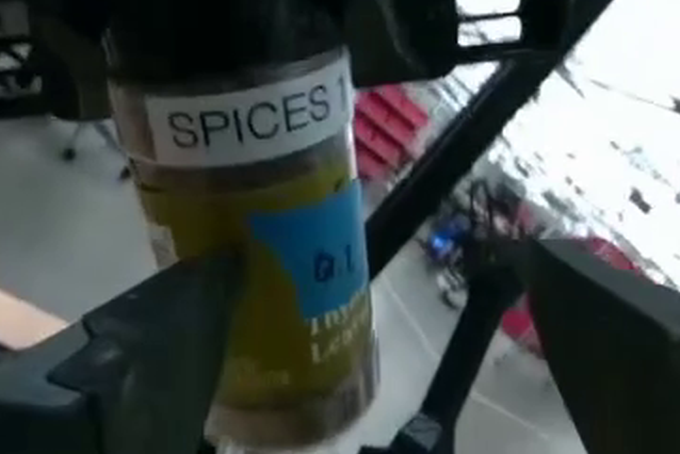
Looking at the wrist camera feed, what's the up/down separation between the spice jar at x=260, y=255 and the gripper's pointing line (cm)? Tell me briefly.
Jog 0.4 cm up.
Is the spice jar at x=260, y=255 leftwards compared to the claw? Answer yes or no.
yes
